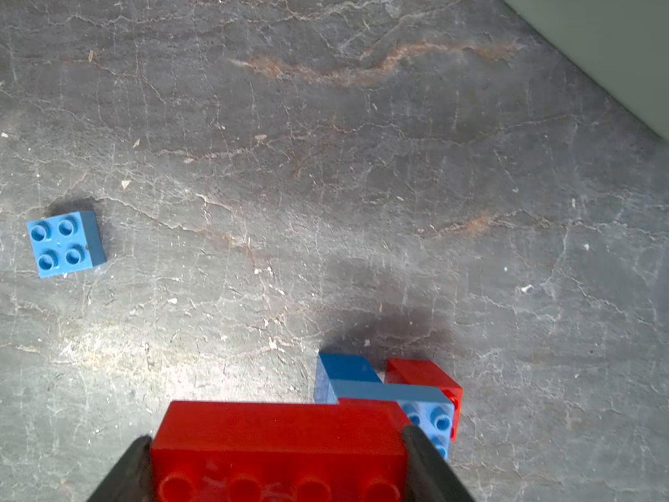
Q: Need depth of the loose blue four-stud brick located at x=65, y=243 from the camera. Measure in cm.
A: approx. 18.5 centimeters
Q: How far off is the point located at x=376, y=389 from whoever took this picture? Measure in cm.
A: approx. 20.3 centimeters
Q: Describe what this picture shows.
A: A gripper holds a red toy brick above a worn grey surface, with blue and red bricks close by and a separate blue brick off to the left.
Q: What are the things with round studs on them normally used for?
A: Building toy structures
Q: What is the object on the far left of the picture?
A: A small blue toy brick
